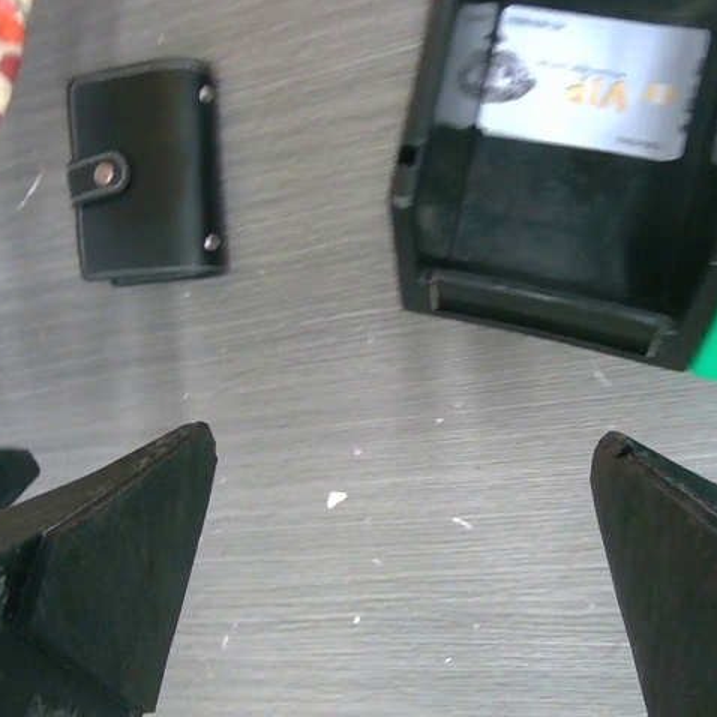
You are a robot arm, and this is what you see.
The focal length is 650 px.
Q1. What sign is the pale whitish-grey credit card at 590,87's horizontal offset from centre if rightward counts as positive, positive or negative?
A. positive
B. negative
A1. A.

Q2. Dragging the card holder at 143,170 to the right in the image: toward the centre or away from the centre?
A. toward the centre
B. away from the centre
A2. A.

